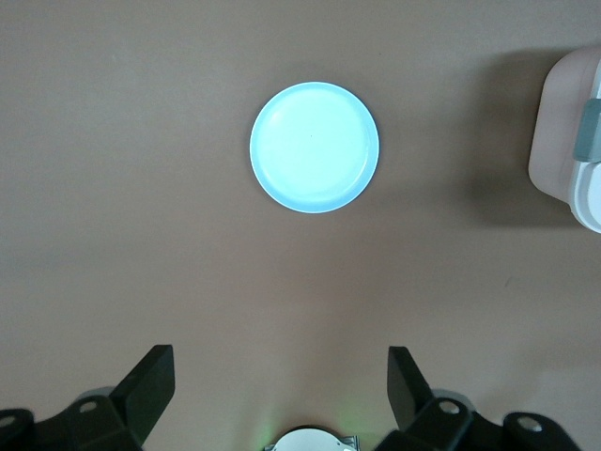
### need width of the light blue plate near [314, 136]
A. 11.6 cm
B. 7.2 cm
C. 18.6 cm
C

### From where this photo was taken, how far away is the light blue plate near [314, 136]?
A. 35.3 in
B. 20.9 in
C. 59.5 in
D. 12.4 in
B

